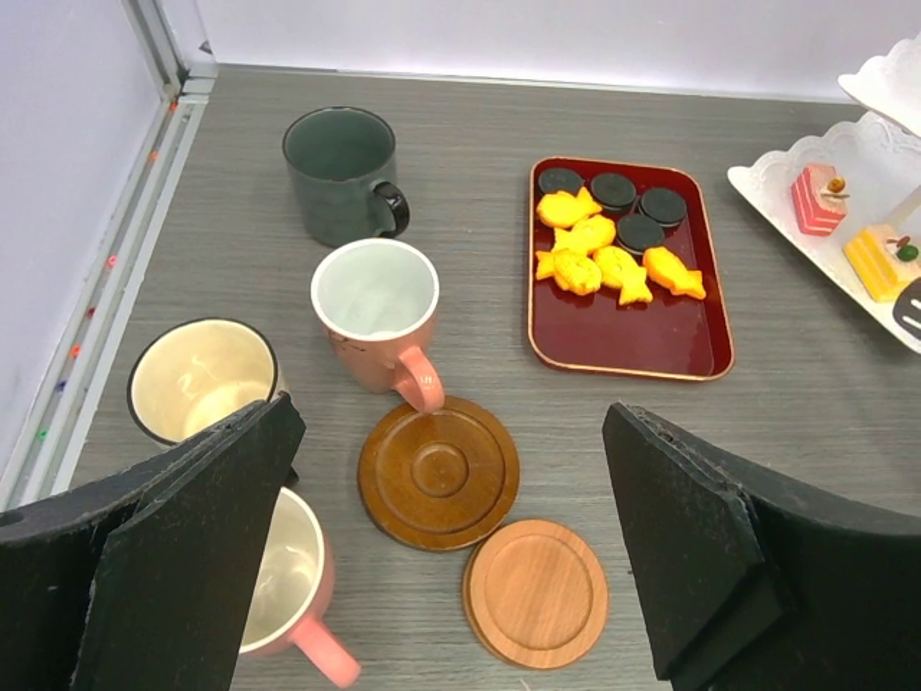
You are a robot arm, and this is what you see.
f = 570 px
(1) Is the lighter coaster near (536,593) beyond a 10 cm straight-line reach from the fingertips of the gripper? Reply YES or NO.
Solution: YES
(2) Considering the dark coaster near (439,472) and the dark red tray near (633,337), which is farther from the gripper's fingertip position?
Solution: the dark red tray
